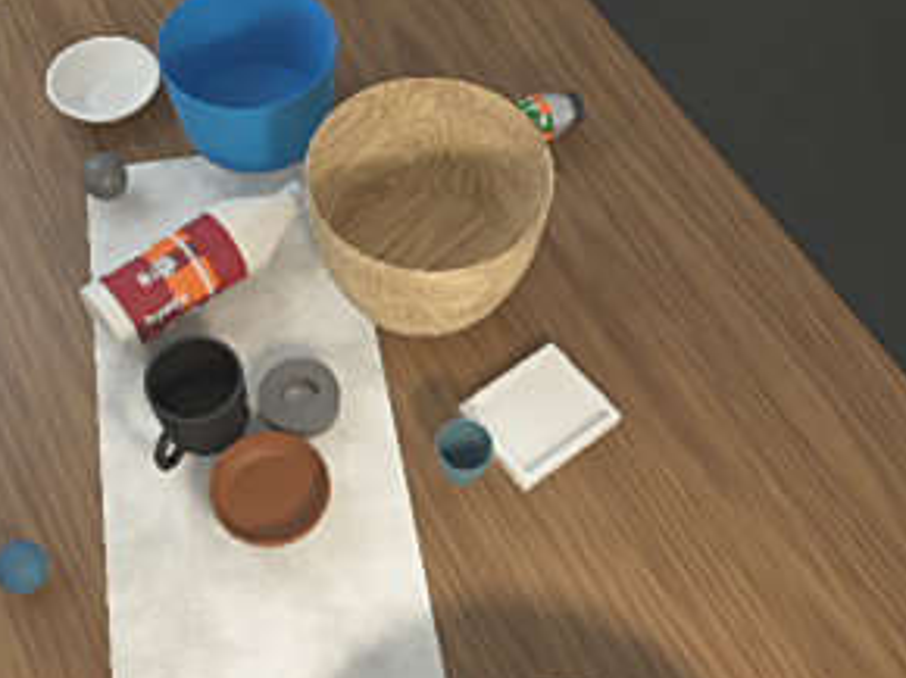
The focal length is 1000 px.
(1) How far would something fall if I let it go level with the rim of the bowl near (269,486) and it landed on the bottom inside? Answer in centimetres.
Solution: approx. 2 cm
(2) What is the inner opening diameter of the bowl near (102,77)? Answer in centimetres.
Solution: approx. 10 cm
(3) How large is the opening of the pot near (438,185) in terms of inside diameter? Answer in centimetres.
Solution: approx. 19 cm
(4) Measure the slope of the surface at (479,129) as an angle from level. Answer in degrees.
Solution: approx. 86°
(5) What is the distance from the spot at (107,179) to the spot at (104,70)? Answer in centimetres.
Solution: approx. 17 cm
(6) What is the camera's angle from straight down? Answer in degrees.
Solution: approx. 31°
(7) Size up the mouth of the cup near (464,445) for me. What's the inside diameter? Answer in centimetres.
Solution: approx. 4 cm
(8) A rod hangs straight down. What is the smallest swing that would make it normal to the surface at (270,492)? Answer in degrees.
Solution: approx. 0°
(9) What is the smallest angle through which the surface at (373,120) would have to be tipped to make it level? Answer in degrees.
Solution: approx. 87°
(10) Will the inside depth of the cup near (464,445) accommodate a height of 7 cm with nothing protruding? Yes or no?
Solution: no
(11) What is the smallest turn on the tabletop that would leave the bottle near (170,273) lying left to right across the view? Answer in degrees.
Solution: approx. 42°
